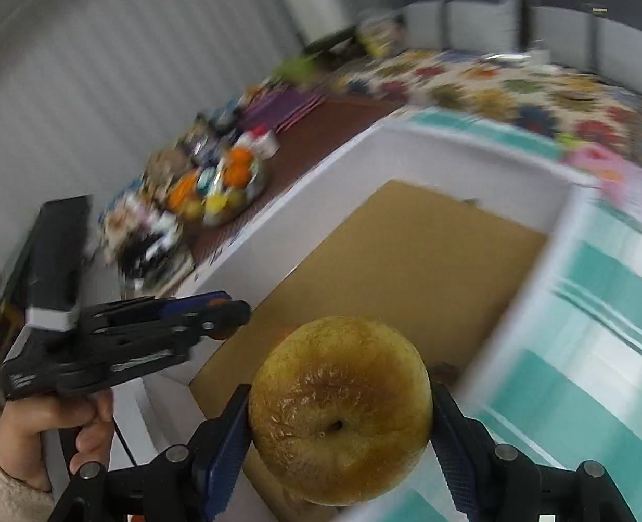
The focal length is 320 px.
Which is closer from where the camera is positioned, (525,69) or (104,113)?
(525,69)

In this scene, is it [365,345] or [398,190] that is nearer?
[365,345]

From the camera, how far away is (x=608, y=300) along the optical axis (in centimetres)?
24.4

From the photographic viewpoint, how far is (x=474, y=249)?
35.3 centimetres

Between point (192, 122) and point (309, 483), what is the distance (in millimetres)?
3073

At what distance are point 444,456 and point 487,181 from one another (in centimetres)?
35.8

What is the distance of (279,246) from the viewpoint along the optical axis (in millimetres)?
411

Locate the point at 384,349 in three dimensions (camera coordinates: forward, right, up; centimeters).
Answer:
(9.5, 1.9, -2.7)

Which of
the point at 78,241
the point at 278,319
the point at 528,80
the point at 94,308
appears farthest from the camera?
the point at 528,80

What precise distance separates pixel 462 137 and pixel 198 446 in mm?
398

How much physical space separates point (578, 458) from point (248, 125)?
4.205 ft

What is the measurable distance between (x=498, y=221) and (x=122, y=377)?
1.365ft

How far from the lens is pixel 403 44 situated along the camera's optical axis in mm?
1177

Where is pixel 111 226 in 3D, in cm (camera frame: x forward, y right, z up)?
(108.5, -83.7, 16.7)

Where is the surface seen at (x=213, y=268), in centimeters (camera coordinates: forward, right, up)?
(36.6, -12.8, -0.6)

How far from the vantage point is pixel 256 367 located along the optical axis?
36.7 centimetres

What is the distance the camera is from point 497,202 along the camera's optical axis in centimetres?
35.9

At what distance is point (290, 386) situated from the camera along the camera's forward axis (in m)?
0.091

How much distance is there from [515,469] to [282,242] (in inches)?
14.88

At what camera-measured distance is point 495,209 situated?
37.0cm

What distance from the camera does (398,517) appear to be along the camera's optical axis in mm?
209

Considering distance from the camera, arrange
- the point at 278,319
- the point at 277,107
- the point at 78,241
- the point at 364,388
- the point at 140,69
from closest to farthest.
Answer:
the point at 364,388, the point at 78,241, the point at 278,319, the point at 277,107, the point at 140,69
